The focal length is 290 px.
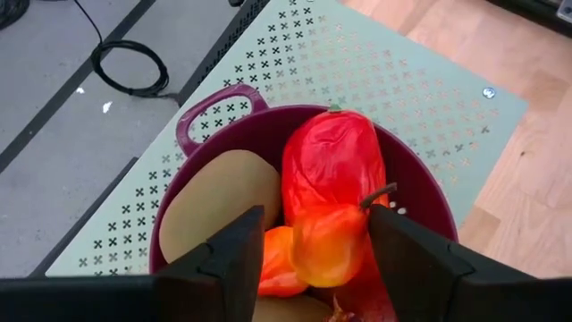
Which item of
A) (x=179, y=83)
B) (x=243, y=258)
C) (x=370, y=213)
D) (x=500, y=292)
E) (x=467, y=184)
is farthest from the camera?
(x=179, y=83)

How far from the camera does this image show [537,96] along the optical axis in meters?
0.38

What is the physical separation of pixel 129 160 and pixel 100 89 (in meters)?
0.40

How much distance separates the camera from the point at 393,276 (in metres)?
0.09

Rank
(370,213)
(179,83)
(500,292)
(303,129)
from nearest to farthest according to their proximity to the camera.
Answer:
(500,292) → (370,213) → (303,129) → (179,83)

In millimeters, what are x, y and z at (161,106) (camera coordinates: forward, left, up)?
(1314, 579, 260)

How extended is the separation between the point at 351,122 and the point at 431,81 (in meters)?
0.13

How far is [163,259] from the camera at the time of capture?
0.14 m

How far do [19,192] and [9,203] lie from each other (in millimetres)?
58

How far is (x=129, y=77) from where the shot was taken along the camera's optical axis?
4.412ft

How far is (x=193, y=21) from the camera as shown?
1.41 metres

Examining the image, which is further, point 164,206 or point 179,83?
point 179,83

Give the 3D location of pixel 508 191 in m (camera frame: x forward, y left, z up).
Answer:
(0.349, -0.269, -0.034)

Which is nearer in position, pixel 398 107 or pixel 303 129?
pixel 303 129

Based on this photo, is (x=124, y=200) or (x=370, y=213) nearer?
(x=370, y=213)

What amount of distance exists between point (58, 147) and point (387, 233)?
1629 millimetres

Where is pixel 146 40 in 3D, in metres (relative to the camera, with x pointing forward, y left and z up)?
(1.401, 0.694, 0.601)

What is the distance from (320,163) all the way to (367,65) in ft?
0.46

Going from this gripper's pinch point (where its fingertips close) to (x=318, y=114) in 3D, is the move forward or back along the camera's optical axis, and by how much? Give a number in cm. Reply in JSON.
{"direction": "forward", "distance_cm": 3.2}

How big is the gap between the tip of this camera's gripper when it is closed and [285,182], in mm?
32

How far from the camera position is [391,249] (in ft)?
0.28

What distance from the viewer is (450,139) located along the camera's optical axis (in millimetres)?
214

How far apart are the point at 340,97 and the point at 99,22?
1703 millimetres

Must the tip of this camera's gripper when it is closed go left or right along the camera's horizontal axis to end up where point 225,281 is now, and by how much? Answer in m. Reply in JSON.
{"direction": "left", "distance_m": 0.024}

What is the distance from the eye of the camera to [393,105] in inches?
8.79

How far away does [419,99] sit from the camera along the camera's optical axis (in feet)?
0.73

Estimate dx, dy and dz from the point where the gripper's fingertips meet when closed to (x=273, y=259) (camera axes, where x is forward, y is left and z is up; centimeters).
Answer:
(1.3, 1.6, -2.2)
